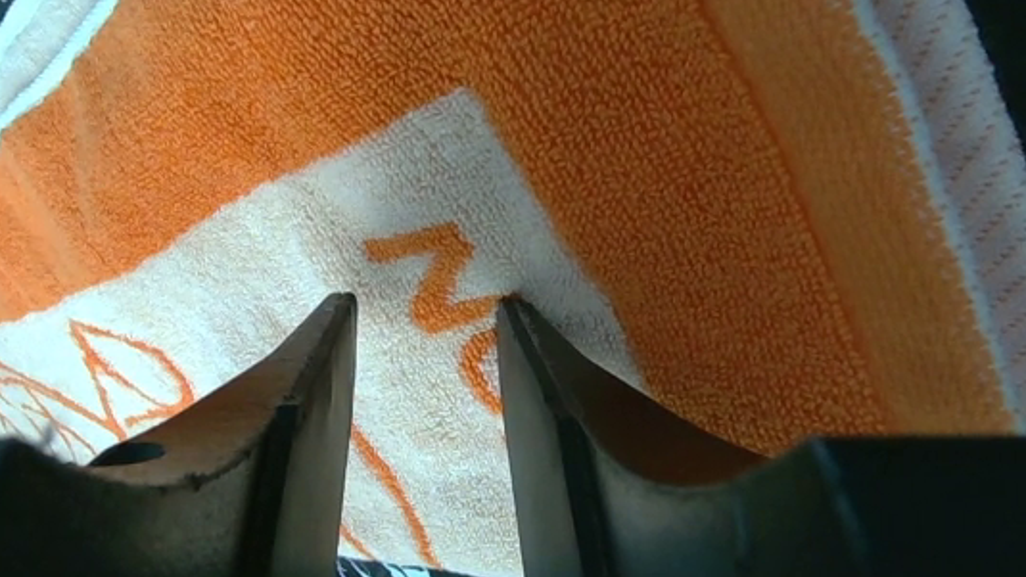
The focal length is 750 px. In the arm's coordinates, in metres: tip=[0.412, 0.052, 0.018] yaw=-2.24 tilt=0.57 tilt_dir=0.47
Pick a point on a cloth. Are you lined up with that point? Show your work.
Cloth: at (553, 25)
Going straight down, the gripper lands at: (432, 301)
Error right in the image ≈ 0.020 m
Error up in the image ≈ 0.062 m
Image right, in the arm's axes = (cos(yaw), sin(yaw)) = (cos(-2.24), sin(-2.24)) = (-0.620, -0.784)
Image up, in the arm's axes = (-sin(yaw), cos(yaw)) = (0.784, -0.620)
Move = error right × image right + error up × image up = 0.020 × (-0.620, -0.784) + 0.062 × (0.784, -0.620) = (0.036, -0.054) m
Goal = tip + move = (0.412, 0.052) + (0.036, -0.054) = (0.448, -0.002) m
Distance to move = √(0.036² + (-0.054)²) = 0.065 m
Lined up (within 0.02 m)? 0.065 ≥ 0.02, so no
